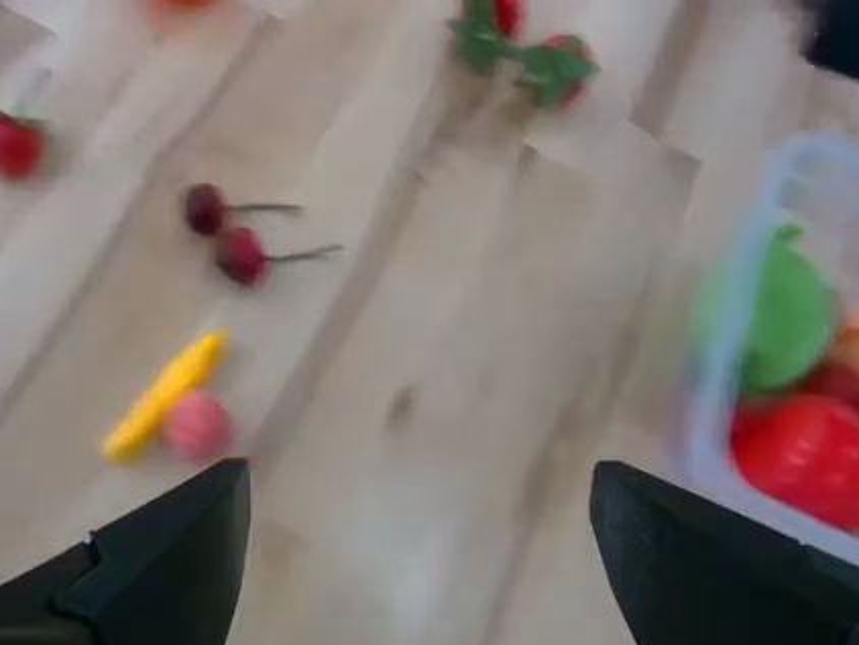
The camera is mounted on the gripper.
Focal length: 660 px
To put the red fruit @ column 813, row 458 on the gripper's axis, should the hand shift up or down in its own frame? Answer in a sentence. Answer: In the gripper's own frame, the vertical direction toward the red fruit @ column 813, row 458 is down.
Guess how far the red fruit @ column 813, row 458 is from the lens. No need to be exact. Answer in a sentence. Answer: From where the picture was taken, the red fruit @ column 813, row 458 is about 247 mm away.
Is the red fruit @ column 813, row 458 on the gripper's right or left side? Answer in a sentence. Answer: To bring the tool in line with the red fruit @ column 813, row 458, nudge it right.
